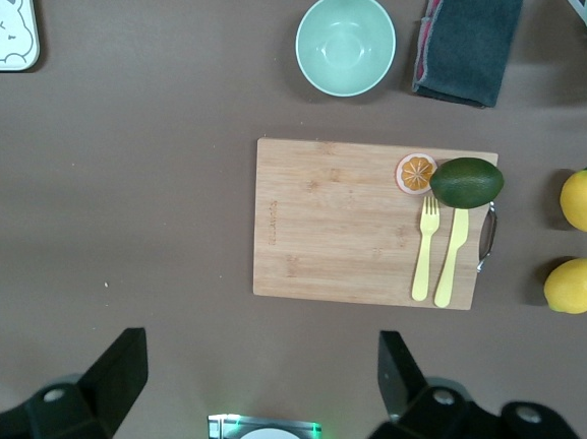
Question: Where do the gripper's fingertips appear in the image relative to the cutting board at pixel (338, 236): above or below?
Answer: below

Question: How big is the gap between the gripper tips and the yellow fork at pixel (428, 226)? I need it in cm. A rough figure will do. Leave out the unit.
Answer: 44

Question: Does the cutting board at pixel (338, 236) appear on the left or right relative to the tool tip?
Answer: right

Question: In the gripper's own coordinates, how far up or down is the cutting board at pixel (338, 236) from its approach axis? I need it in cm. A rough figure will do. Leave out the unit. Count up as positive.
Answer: -4

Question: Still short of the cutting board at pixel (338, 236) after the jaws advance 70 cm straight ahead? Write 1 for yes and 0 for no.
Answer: 0

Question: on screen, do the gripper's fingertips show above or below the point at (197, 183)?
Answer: below

